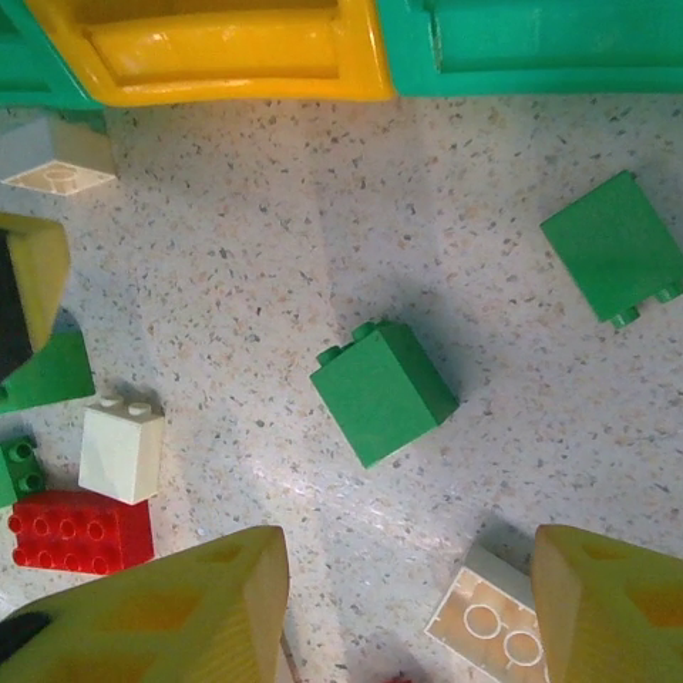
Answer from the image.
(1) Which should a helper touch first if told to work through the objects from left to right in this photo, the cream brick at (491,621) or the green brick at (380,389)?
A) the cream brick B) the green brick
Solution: B) the green brick
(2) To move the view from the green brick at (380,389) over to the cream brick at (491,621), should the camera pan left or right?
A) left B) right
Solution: B) right
